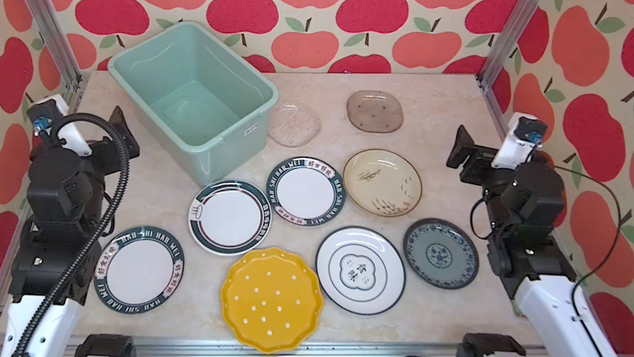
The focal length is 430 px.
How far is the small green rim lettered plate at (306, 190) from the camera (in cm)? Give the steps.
Endpoints: (267, 190), (345, 190)
Actual size: about 17.8 cm
Apparent size = 345 - 267 = 78 px
Distance = focal length * actual size / apparent size = 430 * 17.8 / 78 = 98.1 cm
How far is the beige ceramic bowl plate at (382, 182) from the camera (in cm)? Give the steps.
Endpoints: (374, 214), (391, 151)
Actual size: about 15.7 cm
Apparent size = sqrt((391 - 374)^2 + (214 - 151)^2) = 65 px
Distance = focal length * actual size / apparent size = 430 * 15.7 / 65 = 103.9 cm
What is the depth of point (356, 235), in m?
0.92
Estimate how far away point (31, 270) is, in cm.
48.1
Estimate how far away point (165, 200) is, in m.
0.98
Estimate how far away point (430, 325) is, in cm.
82.0
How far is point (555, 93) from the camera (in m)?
0.99
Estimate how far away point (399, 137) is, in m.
1.10
